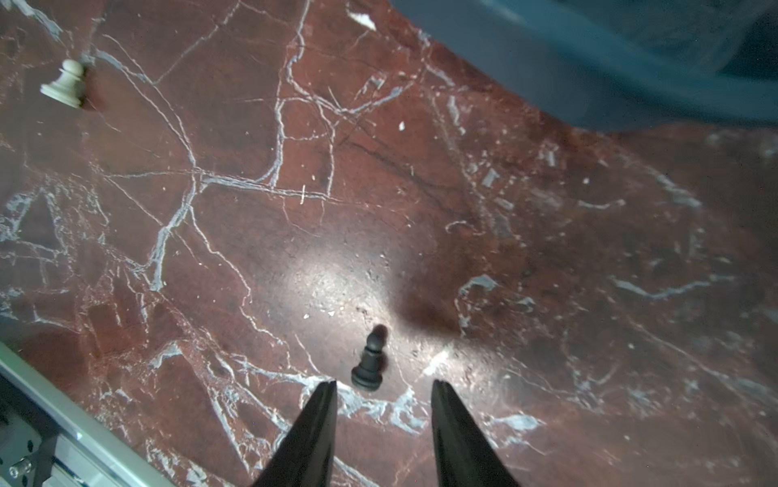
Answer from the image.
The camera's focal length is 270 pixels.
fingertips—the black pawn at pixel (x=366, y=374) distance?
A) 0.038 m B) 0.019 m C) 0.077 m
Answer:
A)
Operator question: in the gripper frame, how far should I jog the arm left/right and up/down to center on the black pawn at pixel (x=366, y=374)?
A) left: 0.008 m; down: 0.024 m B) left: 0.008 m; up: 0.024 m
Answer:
A)
